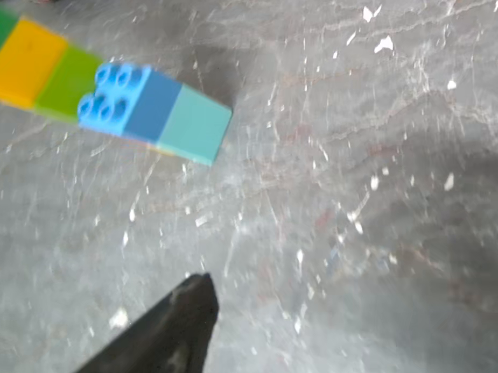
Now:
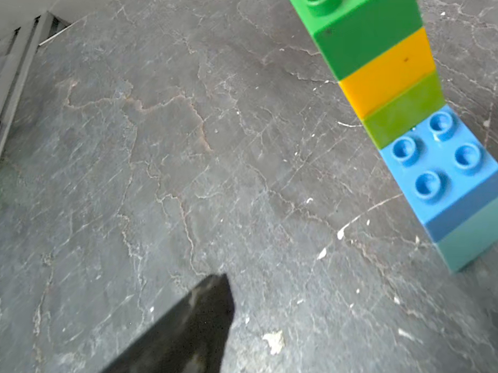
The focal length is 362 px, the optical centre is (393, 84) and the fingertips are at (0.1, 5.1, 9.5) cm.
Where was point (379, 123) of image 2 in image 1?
[58, 102]
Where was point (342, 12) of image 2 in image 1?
out of view
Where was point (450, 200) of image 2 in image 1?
[129, 110]
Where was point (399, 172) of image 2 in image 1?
[87, 122]
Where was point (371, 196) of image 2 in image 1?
[141, 174]
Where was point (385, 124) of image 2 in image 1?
[65, 101]
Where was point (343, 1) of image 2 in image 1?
out of view
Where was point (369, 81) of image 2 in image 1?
[9, 77]
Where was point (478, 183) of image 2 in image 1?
[143, 86]
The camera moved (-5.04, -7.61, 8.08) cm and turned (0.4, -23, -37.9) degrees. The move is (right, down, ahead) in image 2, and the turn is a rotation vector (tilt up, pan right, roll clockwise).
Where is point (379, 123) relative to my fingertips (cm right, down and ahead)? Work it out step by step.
Same point in image 1: (58, 102)
Lens distortion: small
With the camera's turn undone = (58, 102) rotated by (-0.4, 23, 37.9) degrees = (298, -24)
Disparity in y = -24 − 123 = -147 px
Pixels from centre = -24 − 84 = -108 px
Depth = (focal length × move down − pixels from centre × move ahead) ÷ disparity = (362 × (-7.61) − (-108) × 8.08) ÷ (-147) = (-2754.82 − (-872.64)) ÷ (-147) = -1882.18 ÷ (-147) = 12.8 cm
Right of the camera = (x − centre x) × depth ÷ focal length = (379 − 393) × 12.8 ÷ 362 = -0.5 cm
Down from the camera = (y − centre y) × depth ÷ focal length = (123 − 84) × 12.8 ÷ 362 = 1.4 cm
From the fingertips = (right, down, depth) − fingertips = (-0.5, 1.4, 12.8) − (0.1, 5.1, 9.5) = (-0.6, -3.7, 3.3) cm
Would the fingertips close on that exact spot? no
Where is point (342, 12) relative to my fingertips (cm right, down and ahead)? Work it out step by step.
Same point in image 1: out of view, so can't triangulate
Estimated depth ≈ 9.7 cm
Right of the camera = (x − centre x) × depth ÷ focal length = (342 − 393) × 9.7 ÷ 362 = -1.4 cm
Down from the camera = (y − centre y) × depth ÷ focal length = (12 − 84) × 9.7 ÷ 362 = -1.9 cm
From the fingertips = (right, down, depth) − fingertips = (-1.4, -1.9, 9.7) − (0.1, 5.1, 9.5) = (-1.5, -7.0, 0.2) cm
Would the fingertips close on that exact spot? no
